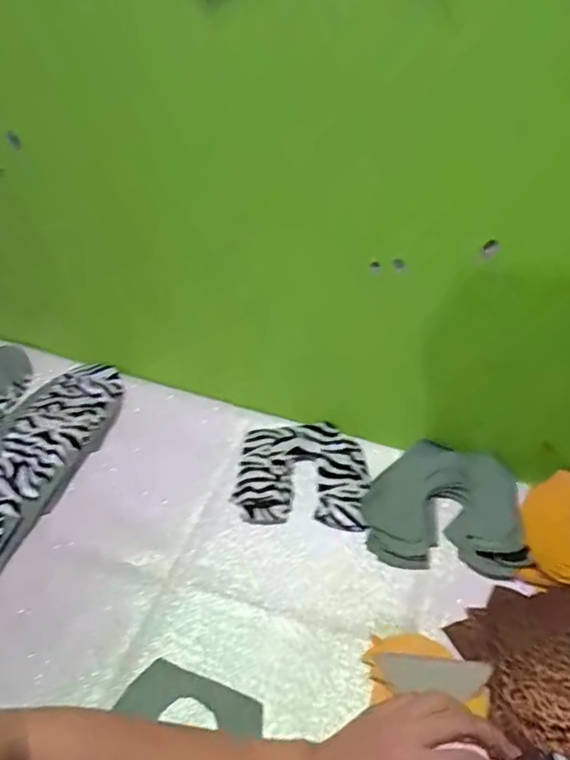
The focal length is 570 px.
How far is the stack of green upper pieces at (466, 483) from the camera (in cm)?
68.2
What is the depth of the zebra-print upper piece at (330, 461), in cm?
73.7
